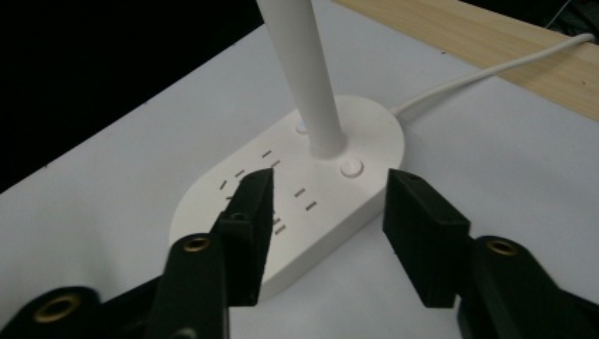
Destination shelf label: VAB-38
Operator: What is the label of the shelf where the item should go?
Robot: VAB-38
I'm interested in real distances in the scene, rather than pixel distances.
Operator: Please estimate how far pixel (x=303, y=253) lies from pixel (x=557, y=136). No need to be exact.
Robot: Approximately 7 inches
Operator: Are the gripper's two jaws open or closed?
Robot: Open
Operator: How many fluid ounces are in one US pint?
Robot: 16 fluid ounces
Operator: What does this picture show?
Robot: A black two-fingered gripper is positioned over a white device with an oval base, slots on top, a pole and a cord, resting on a pale surface.
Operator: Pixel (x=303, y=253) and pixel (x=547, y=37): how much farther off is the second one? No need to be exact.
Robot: Approximately 4 inches
